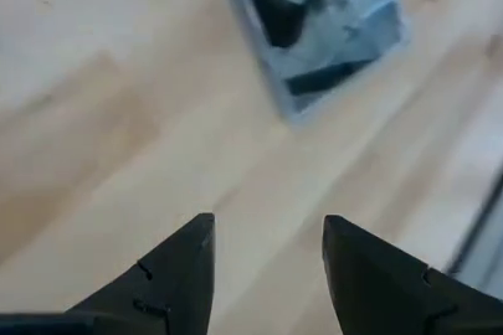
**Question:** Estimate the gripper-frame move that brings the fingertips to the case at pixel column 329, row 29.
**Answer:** Right: 4.7 cm, then up: 4.8 cm, then forward: 16.4 cm

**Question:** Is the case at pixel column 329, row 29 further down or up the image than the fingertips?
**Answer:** Up

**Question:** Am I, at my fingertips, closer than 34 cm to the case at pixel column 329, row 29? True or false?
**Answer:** True

